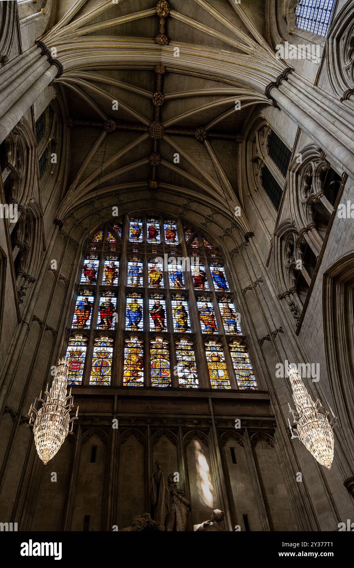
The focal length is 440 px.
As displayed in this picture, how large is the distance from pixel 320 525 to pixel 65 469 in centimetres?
568

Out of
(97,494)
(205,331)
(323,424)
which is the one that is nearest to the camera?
(323,424)

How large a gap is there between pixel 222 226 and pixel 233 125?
4.28 meters

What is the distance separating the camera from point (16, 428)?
988 centimetres

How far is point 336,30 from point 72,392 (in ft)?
37.2

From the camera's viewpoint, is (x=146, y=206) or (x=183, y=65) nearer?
(x=183, y=65)

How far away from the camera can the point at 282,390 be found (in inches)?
469

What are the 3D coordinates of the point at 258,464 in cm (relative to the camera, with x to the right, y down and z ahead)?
(198, 440, 1067)

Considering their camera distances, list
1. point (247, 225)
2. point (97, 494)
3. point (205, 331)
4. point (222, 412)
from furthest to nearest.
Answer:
point (247, 225) → point (205, 331) → point (222, 412) → point (97, 494)

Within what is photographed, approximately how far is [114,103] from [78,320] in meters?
9.06

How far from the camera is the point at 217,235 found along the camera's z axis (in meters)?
18.8

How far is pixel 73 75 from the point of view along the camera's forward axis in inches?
584

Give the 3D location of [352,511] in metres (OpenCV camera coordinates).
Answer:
(3.43, 4.46, 8.59)

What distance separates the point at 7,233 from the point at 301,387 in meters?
7.22

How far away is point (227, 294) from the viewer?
15883 millimetres

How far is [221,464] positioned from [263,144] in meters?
11.8

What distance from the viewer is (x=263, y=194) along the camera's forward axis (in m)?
16.6

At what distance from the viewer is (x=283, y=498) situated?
1000 cm

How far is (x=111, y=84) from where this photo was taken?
55.7ft

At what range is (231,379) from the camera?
41.5 feet

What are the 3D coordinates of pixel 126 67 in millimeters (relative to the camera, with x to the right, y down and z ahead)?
(-1888, -8045, 16250)

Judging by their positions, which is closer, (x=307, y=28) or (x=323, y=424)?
(x=323, y=424)
